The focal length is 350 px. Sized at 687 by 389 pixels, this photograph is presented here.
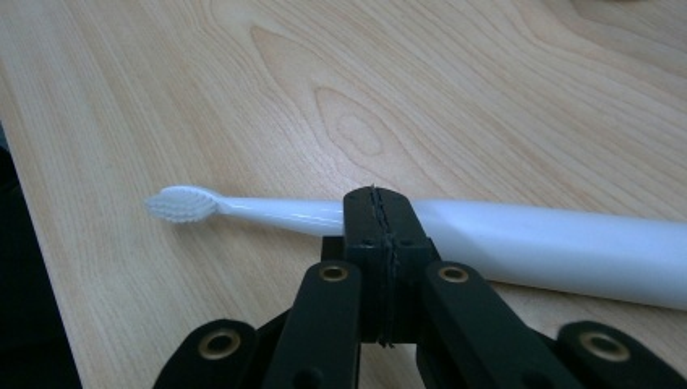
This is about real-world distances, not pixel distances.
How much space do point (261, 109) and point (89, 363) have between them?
115 millimetres

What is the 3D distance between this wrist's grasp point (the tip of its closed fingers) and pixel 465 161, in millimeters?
50

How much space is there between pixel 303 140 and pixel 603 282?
11.5 cm

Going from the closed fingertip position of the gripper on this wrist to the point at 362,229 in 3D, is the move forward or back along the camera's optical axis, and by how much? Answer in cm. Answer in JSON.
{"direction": "back", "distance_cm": 2.9}

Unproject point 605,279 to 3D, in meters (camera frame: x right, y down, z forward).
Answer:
(0.077, 0.025, 0.102)

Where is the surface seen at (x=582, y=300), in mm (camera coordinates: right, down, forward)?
(77, 34, 112)

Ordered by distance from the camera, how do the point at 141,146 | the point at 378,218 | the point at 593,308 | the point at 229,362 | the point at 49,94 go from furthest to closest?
the point at 49,94 → the point at 141,146 → the point at 593,308 → the point at 378,218 → the point at 229,362

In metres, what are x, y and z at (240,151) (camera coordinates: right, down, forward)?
(-0.044, -0.018, 0.150)

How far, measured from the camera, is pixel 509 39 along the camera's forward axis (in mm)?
161

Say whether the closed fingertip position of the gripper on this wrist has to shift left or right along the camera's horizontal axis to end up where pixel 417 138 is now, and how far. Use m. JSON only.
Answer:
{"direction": "right", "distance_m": 0.022}

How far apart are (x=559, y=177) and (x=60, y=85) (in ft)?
0.774

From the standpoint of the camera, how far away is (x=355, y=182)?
139 millimetres

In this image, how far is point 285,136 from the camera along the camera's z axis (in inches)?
5.95

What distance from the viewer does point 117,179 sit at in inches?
5.93

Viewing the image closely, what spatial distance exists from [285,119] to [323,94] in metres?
0.020

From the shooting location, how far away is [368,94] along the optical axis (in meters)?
0.156

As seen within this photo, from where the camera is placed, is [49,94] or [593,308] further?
[49,94]

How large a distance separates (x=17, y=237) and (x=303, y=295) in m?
0.152

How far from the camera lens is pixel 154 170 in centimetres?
15.0

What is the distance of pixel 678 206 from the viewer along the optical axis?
0.399 ft

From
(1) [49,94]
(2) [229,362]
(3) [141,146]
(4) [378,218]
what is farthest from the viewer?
(1) [49,94]

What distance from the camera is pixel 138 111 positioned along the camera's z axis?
0.166 meters

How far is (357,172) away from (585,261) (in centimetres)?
8.1

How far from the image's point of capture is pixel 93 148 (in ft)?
0.522

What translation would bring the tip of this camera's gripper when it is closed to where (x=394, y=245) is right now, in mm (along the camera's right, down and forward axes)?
(2, 5, -35)

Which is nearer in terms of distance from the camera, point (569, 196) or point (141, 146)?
point (569, 196)

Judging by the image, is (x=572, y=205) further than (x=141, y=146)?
No
